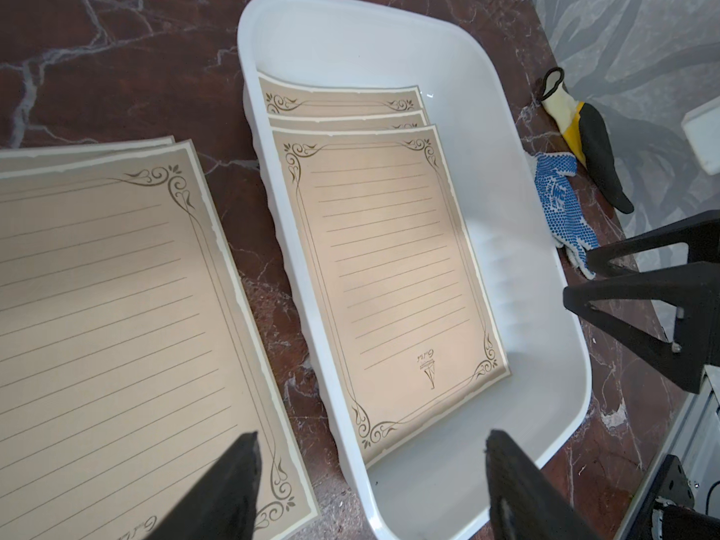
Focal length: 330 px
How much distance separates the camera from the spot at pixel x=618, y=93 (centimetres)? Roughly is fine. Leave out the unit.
55
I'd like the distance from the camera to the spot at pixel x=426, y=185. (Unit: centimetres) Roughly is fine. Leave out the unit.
34
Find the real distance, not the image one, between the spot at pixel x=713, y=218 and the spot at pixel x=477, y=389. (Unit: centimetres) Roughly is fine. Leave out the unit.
21
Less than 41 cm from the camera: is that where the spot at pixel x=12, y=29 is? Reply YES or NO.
YES
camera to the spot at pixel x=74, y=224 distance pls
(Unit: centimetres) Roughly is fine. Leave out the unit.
20
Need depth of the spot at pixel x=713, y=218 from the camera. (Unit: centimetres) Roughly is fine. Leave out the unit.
20
